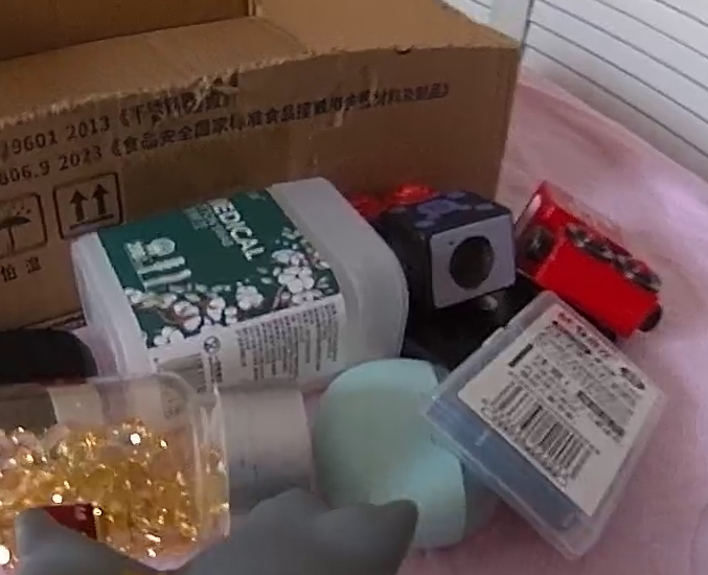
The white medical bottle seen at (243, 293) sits 204 millimetres from the camera.
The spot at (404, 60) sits 255 millimetres from the camera.
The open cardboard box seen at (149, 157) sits 227 millimetres from the camera.
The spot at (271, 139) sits 247 millimetres from the camera.
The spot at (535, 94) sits 440 millimetres from the camera.
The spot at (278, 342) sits 207 millimetres from the camera.
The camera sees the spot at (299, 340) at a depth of 210 millimetres.
